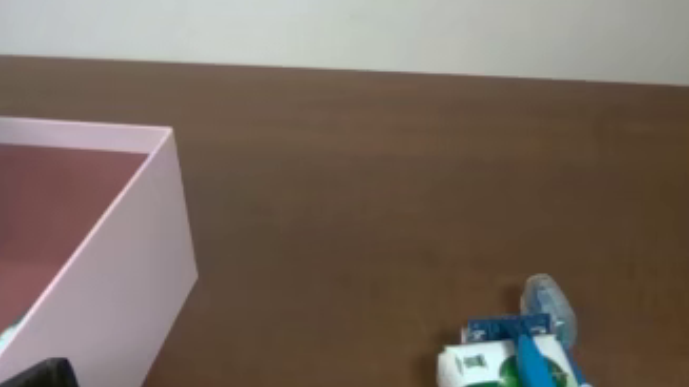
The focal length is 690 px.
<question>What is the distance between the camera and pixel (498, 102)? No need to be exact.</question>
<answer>The camera is 568 millimeters from pixel (498, 102).</answer>
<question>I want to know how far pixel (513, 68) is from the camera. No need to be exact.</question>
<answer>605 millimeters from the camera.</answer>
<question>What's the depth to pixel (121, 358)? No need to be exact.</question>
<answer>Somewhere near 299 millimeters.</answer>
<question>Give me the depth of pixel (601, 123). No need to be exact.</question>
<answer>Close to 535 millimeters.</answer>
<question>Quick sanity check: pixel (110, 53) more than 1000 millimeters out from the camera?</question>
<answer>nope</answer>
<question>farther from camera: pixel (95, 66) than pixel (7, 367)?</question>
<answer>yep</answer>
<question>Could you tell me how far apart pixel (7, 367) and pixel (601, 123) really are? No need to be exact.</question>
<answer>It's about 454 millimeters.</answer>
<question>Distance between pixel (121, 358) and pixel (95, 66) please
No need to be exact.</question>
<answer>Just about 414 millimeters.</answer>
